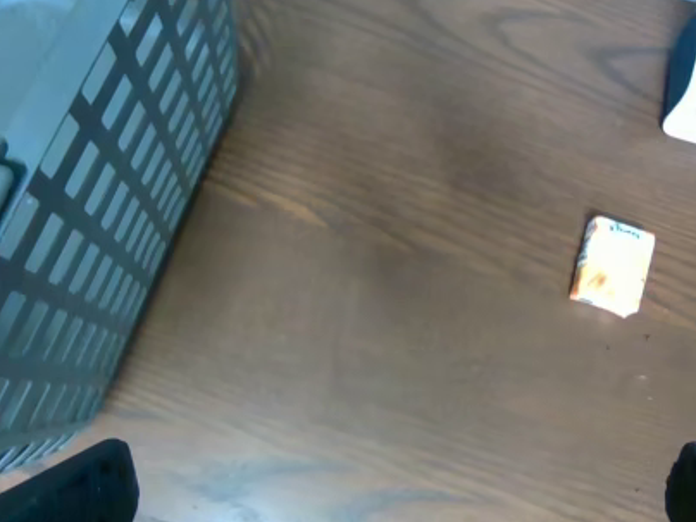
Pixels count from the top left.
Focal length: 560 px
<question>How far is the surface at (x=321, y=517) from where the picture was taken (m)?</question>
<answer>0.420m.</answer>
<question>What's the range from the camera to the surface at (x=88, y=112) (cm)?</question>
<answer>25.0cm.</answer>
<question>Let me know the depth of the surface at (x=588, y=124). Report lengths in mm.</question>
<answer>516mm.</answer>
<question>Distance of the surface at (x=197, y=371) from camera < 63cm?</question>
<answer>Yes.</answer>
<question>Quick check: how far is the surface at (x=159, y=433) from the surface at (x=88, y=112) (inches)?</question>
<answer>10.7in.</answer>
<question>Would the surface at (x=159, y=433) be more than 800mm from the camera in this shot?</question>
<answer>No.</answer>
